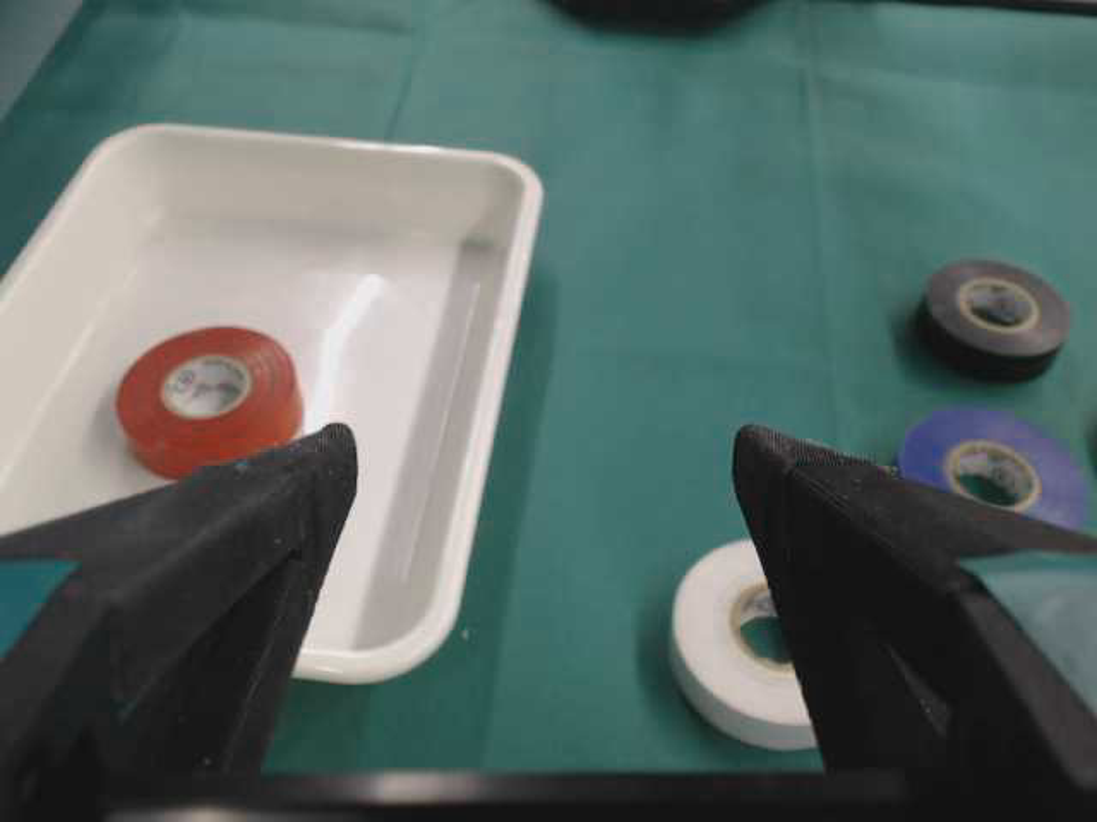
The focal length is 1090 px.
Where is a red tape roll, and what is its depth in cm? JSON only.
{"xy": [211, 398], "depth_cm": 45.4}
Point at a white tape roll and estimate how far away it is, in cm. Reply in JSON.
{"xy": [748, 694], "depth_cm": 36.9}
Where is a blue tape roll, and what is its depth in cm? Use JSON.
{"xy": [962, 446], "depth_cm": 44.7}
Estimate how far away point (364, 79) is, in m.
0.661
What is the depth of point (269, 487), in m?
0.131
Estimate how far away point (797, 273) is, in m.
0.547
